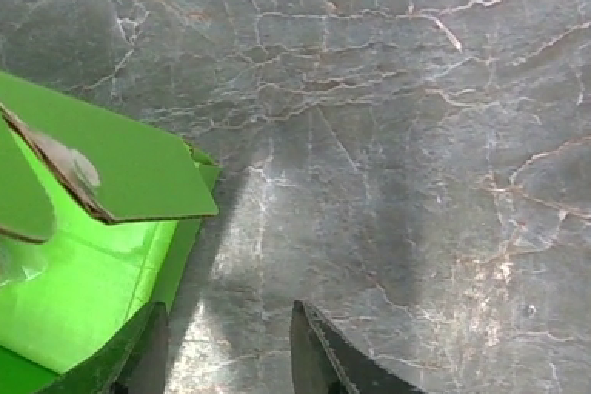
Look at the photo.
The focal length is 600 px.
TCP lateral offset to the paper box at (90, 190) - left 23 millimeters
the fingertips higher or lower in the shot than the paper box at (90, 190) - lower
